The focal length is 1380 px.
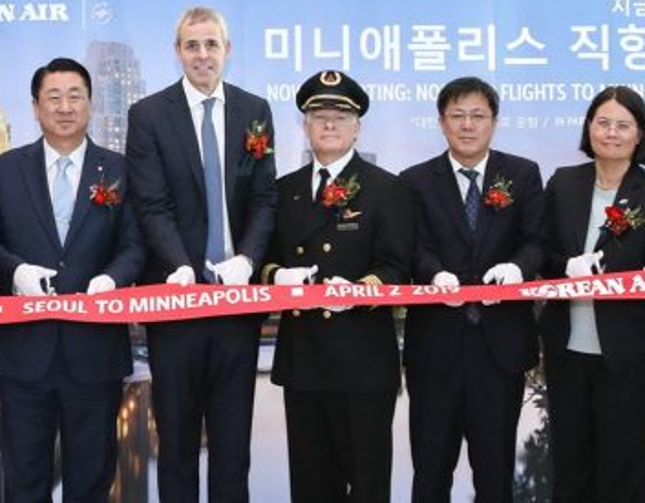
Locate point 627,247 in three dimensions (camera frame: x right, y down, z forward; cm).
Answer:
(96, -1, 444)

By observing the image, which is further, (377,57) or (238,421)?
(377,57)

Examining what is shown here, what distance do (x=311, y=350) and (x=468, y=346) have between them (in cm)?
50

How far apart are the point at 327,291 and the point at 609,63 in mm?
2172

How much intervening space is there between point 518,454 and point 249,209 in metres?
2.07

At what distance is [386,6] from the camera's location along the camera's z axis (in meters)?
5.77

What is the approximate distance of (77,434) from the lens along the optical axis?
14.2 feet

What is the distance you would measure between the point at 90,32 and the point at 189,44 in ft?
4.78

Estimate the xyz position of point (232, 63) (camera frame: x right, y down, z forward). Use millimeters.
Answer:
(-372, -782, 5729)

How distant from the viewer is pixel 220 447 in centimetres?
435

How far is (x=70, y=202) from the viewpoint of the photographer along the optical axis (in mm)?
4371

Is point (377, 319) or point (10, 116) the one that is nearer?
point (377, 319)

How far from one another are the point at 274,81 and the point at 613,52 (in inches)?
55.0

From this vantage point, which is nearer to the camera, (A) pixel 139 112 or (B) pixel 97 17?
(A) pixel 139 112

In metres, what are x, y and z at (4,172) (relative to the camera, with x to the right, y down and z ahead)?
(-1.02, -0.25, 4.37)

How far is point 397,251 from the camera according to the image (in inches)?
170

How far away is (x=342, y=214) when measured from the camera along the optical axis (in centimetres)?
433

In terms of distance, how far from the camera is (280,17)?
573 centimetres

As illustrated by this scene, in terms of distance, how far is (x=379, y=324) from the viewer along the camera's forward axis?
4290 millimetres

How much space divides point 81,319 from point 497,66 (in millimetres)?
2358

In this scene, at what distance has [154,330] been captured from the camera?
434 centimetres
